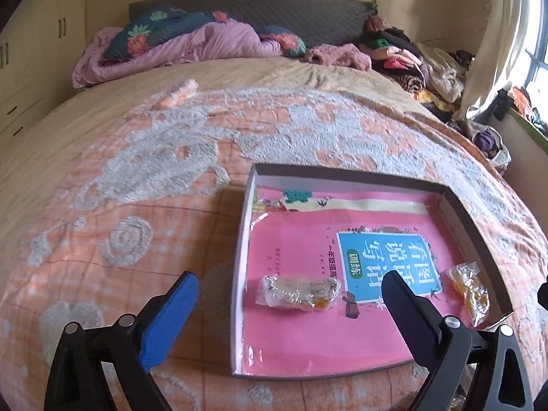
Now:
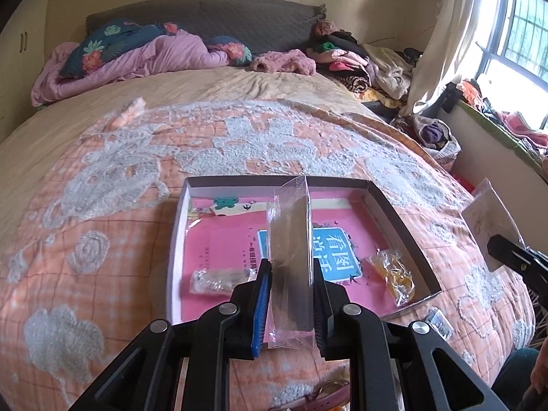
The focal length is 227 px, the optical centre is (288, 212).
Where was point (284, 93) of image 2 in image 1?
[344, 86]
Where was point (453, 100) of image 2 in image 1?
[504, 108]
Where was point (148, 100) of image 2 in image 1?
[200, 83]
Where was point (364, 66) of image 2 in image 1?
[419, 66]
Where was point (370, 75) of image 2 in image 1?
[424, 75]
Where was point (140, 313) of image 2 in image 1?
[187, 322]
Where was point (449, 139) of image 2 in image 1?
[500, 148]
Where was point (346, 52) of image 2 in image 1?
[400, 50]
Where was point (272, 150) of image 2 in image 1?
[342, 143]
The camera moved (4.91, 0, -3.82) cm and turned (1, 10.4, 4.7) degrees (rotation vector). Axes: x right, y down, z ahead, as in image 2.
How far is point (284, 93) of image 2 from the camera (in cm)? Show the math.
Same point in image 1: (344, 86)
Lens distortion: too large to triangulate
Depth by eye: about 84.0 cm
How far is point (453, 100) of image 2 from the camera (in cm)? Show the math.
Same point in image 1: (504, 108)
Lens distortion: too large to triangulate
Depth by eye: about 135.9 cm
